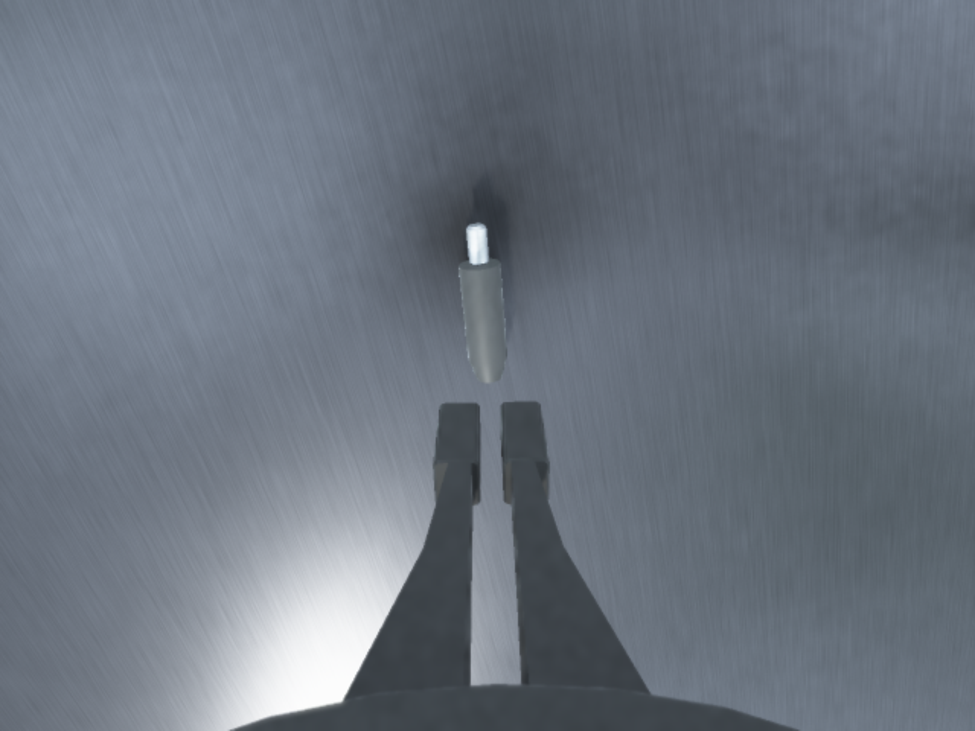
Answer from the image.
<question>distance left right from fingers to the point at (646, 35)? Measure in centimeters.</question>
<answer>4.0 centimeters right, roughly.</answer>
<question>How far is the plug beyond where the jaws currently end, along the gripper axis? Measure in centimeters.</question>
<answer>4.8 centimeters from the fingertips.</answer>
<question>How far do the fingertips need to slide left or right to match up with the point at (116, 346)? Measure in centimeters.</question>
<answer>That's 11.1 centimeters left.</answer>
